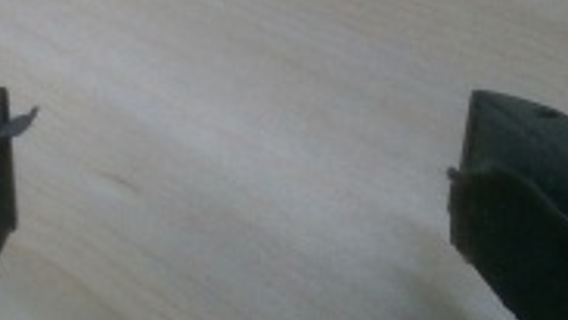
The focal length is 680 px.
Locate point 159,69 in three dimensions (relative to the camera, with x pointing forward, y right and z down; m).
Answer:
(0.144, -0.027, -0.020)

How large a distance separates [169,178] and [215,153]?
0.01 metres

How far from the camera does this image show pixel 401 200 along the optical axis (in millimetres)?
133

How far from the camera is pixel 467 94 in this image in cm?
14.0

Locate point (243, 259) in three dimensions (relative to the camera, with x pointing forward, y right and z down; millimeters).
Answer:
(129, -8, 18)

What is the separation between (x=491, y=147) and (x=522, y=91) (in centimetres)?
5.4

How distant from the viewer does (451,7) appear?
0.15 meters

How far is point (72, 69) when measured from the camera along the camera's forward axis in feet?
0.48

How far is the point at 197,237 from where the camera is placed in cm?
13.1

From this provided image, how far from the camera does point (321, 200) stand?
0.13 meters

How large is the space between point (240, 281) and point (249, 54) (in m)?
0.05

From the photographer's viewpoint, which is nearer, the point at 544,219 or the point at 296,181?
the point at 544,219

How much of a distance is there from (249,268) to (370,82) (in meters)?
0.04

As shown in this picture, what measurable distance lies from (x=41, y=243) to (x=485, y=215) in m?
0.08

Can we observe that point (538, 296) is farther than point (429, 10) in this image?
No

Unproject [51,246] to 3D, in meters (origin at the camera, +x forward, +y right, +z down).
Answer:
(0.131, -0.046, 0.017)

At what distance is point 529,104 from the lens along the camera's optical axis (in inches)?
3.66

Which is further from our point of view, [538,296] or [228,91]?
[228,91]

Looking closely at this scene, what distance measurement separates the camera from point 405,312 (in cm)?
12.5

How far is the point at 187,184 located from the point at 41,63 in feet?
0.15

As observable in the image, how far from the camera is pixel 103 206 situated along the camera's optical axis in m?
0.13
